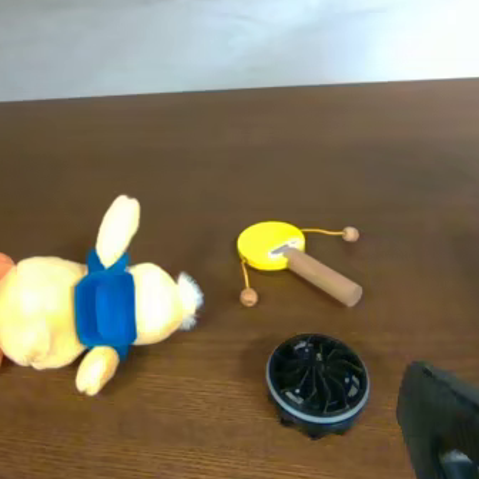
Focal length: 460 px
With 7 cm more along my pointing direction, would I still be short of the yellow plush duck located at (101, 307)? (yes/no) Yes
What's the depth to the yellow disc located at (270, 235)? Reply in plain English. 34.8 cm, roughly.
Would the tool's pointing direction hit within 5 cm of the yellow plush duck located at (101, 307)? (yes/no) No
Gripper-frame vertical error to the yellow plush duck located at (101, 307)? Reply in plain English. The up/down move of the end effector in its own frame that lines it up with the yellow plush duck located at (101, 307) is 8.4 cm down.
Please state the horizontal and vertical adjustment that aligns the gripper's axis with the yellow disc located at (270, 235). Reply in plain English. To center the yellow disc located at (270, 235) on the tool axis, the gripper moves 6.4 cm right and 8.8 cm down.
